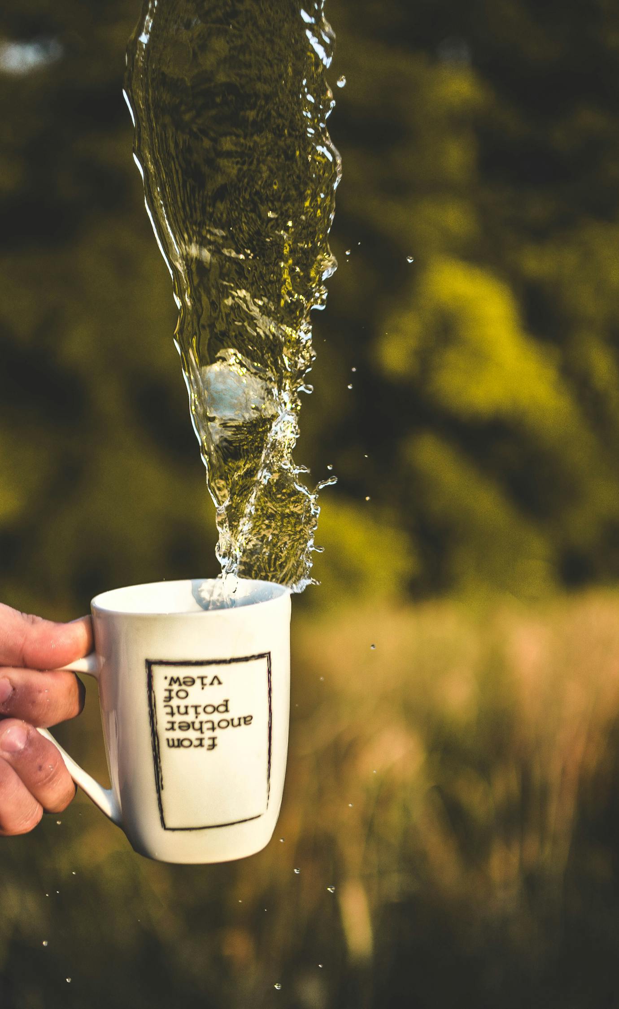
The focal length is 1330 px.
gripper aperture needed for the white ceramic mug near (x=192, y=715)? around 3.8 inches
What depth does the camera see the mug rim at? around 22.4 inches
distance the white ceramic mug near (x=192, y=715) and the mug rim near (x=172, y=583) around 2.8 inches
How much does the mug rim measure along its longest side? around 3.2 inches
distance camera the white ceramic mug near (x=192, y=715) around 20.4 inches
